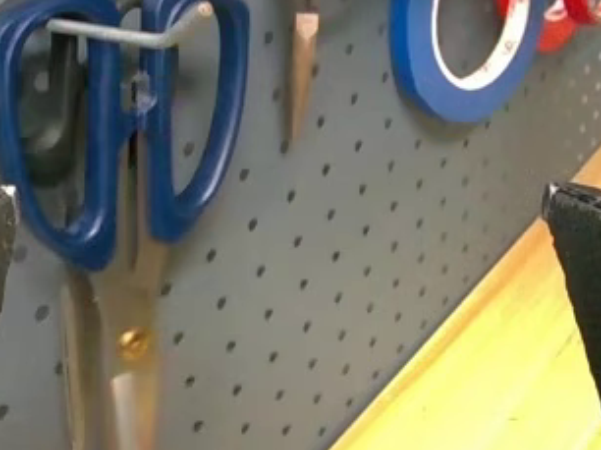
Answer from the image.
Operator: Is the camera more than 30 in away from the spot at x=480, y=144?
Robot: No.
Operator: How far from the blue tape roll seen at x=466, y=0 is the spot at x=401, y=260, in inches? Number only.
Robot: 5.5
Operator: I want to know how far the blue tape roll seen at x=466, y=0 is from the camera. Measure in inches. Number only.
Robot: 15.2
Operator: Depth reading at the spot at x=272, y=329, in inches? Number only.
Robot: 14.0
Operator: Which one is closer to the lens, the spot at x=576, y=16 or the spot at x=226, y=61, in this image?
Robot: spot at x=226, y=61
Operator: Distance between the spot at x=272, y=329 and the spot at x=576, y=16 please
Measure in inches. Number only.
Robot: 10.1
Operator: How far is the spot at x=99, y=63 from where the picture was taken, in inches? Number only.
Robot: 7.9
